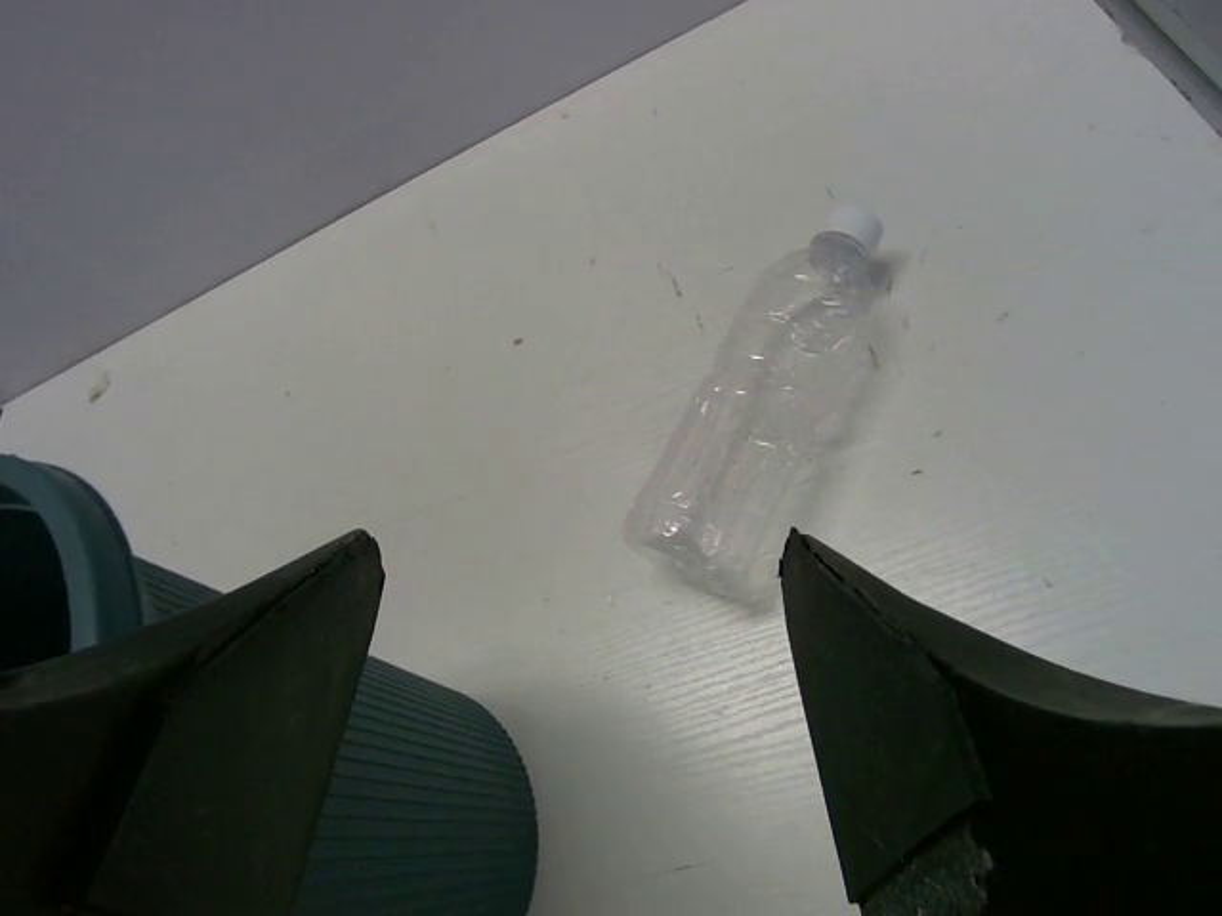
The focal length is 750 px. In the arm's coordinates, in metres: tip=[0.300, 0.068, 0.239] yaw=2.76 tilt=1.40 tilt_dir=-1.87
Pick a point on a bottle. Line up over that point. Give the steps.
Bottle: pixel (711, 516)
Spot straight below the gripper: (816, 725)
Offset right in the image ≈ -0.041 m
Offset up in the image ≈ 0.107 m
Image right, in the arm's axes = (cos(yaw), sin(yaw)) = (cos(2.76), sin(2.76)) = (-0.928, 0.372)
Image up, in the arm's axes = (-sin(yaw), cos(yaw)) = (-0.372, -0.928)
Move = offset right × image right + offset up × image up = -0.041 × (-0.928, 0.372) + 0.107 × (-0.372, -0.928) = (-0.002, -0.115) m
New position = tip + move = (0.300, 0.068) + (-0.002, -0.115) = (0.298, -0.047) m
Length of the move = √((-0.002)² + (-0.115)²) = 0.115 m
Lined up before the move (within 0.02 m)? 0.115 ≥ 0.02, so no
